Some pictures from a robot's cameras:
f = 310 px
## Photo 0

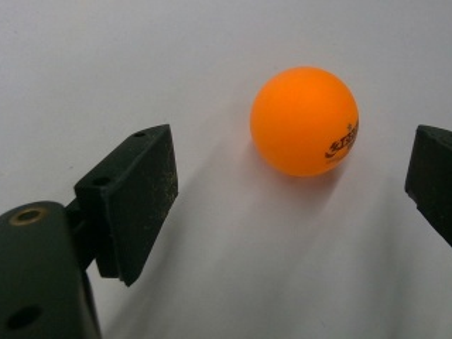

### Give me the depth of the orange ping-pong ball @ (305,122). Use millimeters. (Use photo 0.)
97

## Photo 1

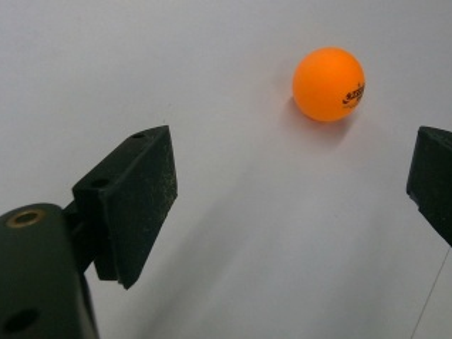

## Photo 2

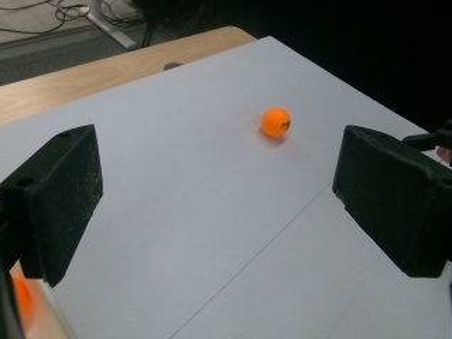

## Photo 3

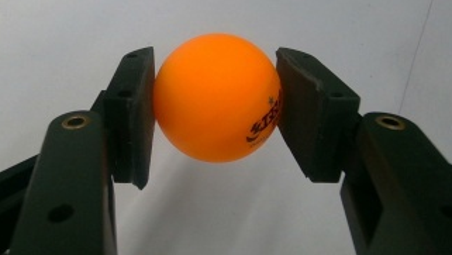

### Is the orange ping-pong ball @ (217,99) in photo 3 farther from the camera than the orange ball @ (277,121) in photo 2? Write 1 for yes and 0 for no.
0

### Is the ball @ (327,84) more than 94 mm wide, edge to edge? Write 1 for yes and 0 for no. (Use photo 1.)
0

